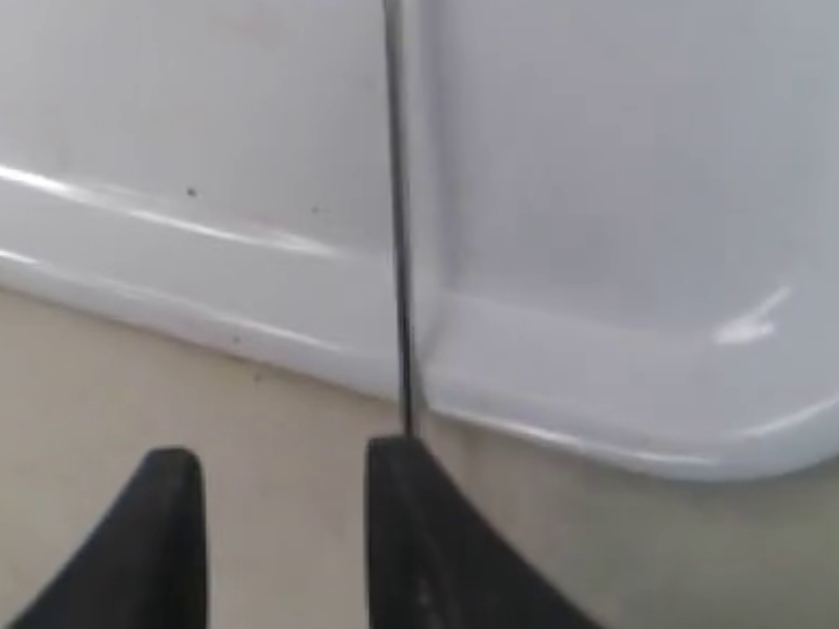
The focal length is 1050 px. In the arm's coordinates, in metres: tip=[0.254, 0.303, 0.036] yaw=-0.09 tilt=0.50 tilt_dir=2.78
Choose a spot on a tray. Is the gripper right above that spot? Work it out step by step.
Tray: at (59, 26)
Going straight down, the gripper lands at: (410, 415)
Error right in the picture ~ -0.066 m
Error up in the picture ~ 0.053 m
Picture right, in the arm's axes = (cos(yaw), sin(yaw)) = (cos(-0.09), sin(-0.09)) = (0.996, -0.090)
Picture up, in the arm's axes = (-sin(yaw), cos(yaw)) = (0.090, 0.996)
Move = error right * picture right + error up * picture up = -0.066 * (0.996, -0.090) + 0.053 * (0.090, 0.996) = (-0.061, 0.059) m
Target = tip + move = (0.254, 0.303) + (-0.061, 0.059) = (0.193, 0.362) m
Distance to move = sqrt((-0.061)**2 + 0.059**2) = 0.085 m
Lined up (within 0.02 m)? 0.085 >= 0.02, so no
